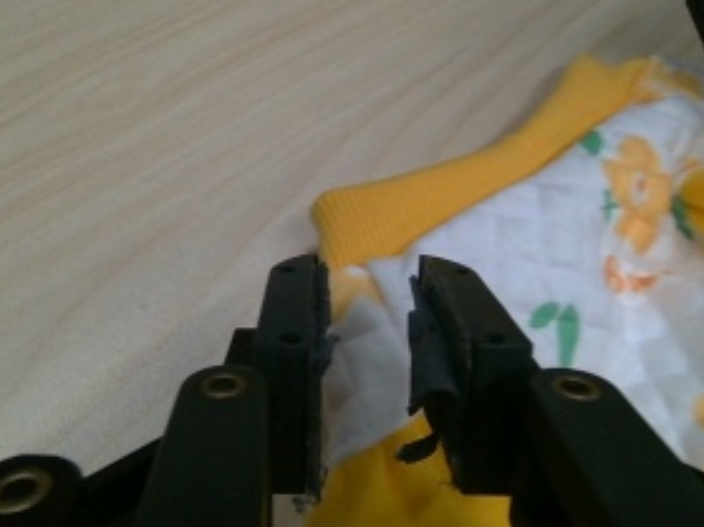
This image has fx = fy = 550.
Q1. The garment at <596, 276> is it farther from camera than the spot at <478, 102>?
A1. No

Q2. What distance is the spot at <551, 298> from the camera at? A rough figure will do.
A2. The depth is 11 cm.

Q3. How much distance separates the camera from the spot at <79, 71>? A rough figure will do.
A3. 16 cm or so.

Q4. From the viewpoint of this shot, is the spot at <326, 160> under 6 cm away?
A4. No

Q5. From the camera, how far is the spot at <266, 112>? A rough figure will do.
A5. It's roughly 17 cm from the lens.

Q6. What's the distance from my viewpoint to the spot at <26, 139>? A rough figure will do.
A6. The depth is 15 cm.

Q7. How much distance separates the camera from the spot at <152, 250>? A rough figure will do.
A7. It's roughly 14 cm from the lens.

